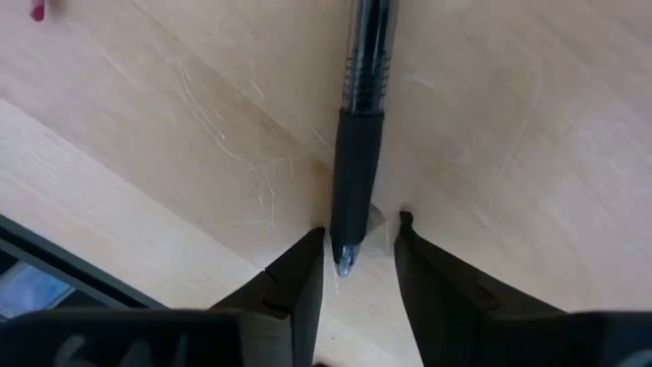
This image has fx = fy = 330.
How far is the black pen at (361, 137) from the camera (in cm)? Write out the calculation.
Real span ≈ 1.2 cm
Edges: (337, 134), (380, 140)
Apparent span = sqrt((380 - 337)^2 + (140 - 134)^2) = 43 px
Depth = focal length * real span / apparent span = 330 * 1.2 / 43 = 9.2 cm
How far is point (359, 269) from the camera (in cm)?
11.4
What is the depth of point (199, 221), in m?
0.11
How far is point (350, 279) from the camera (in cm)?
11.6
